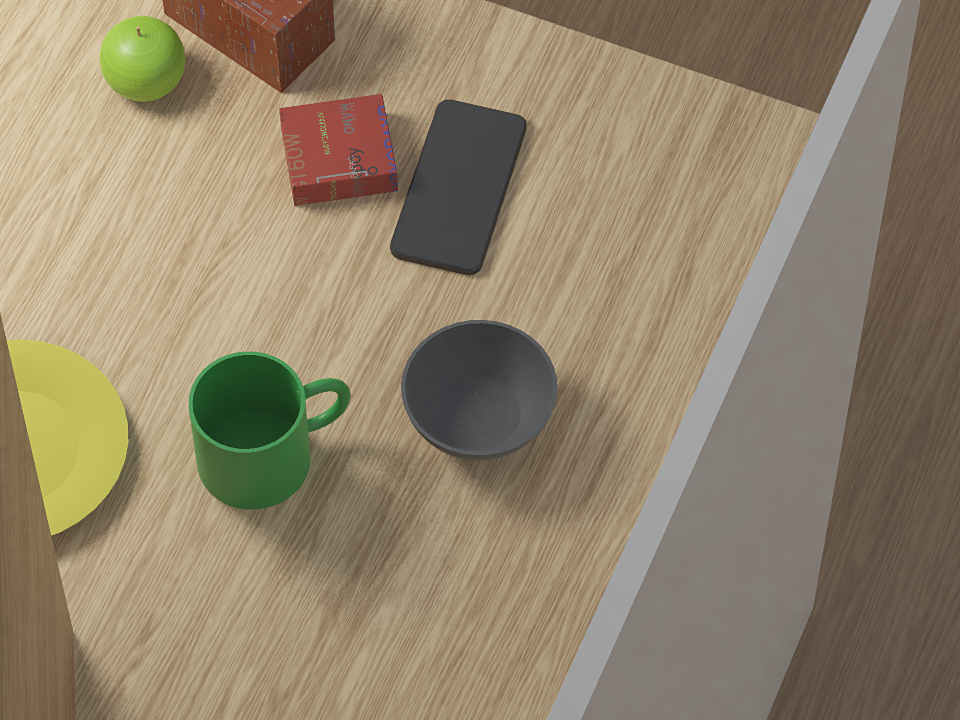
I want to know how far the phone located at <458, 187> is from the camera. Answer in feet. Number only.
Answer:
9.0
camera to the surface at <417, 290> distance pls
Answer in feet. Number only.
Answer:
8.9
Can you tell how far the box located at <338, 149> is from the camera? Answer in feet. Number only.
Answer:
9.0
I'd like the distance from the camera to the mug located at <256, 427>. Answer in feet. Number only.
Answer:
8.7
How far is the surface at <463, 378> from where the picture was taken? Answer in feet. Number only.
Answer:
8.7
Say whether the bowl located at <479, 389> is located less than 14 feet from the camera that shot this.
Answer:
yep
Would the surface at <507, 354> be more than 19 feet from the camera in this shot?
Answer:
nope
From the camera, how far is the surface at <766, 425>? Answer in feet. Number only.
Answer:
8.6
